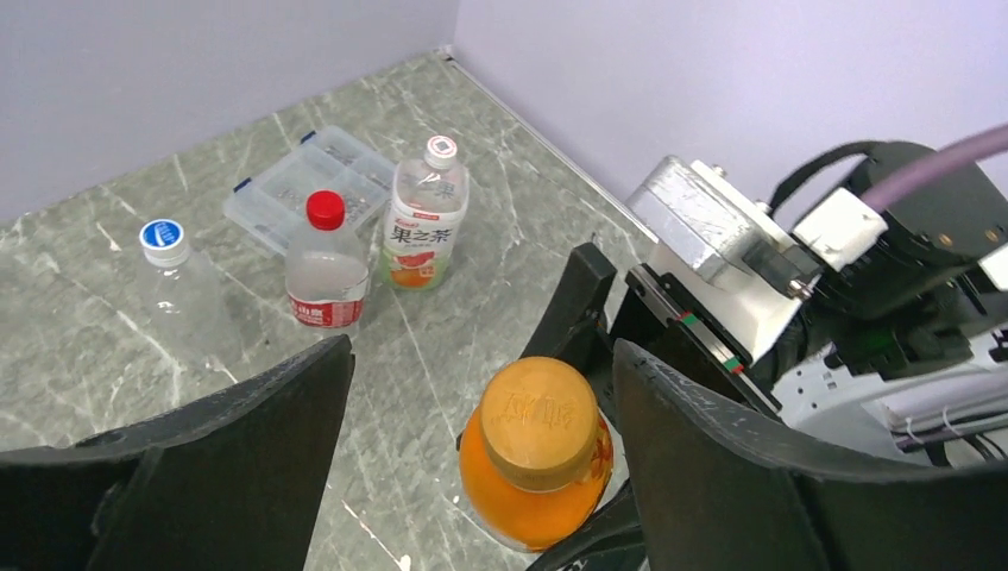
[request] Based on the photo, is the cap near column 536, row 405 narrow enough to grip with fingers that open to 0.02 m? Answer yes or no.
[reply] No
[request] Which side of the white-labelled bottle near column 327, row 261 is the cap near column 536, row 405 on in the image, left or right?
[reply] right
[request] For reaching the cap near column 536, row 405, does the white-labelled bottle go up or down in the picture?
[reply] down
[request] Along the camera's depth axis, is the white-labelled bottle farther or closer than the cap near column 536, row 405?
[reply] farther
